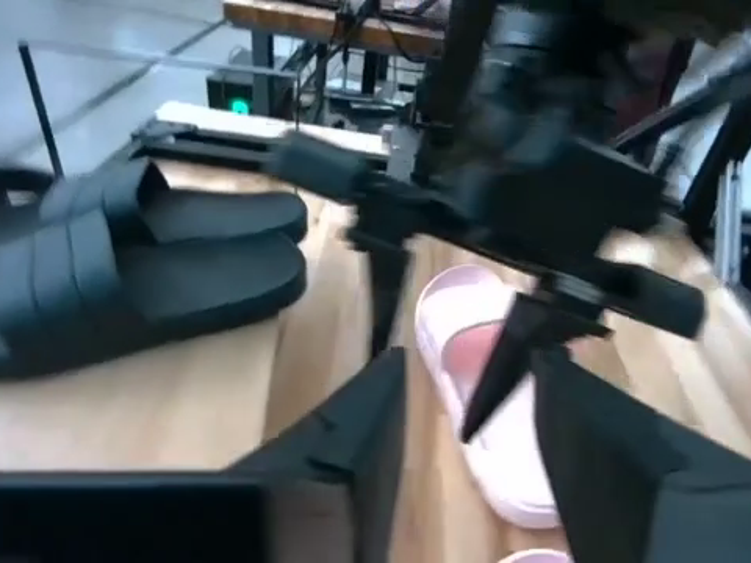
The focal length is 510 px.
Prompt: How far should I advance the hand so its fingertips are level with the black slide at pixel 89,294? Use millimetres.
Response: Still 192 mm.

Prompt: In which lateral direction, left or right, does the black slide at pixel 89,294 sit relative to the gripper?
Response: Left, no doubt.

Prompt: How far am I from the pink slide at pixel 465,302, measured at the fingertips? Use millimetres.
Response: Around 311 mm, I'd say.

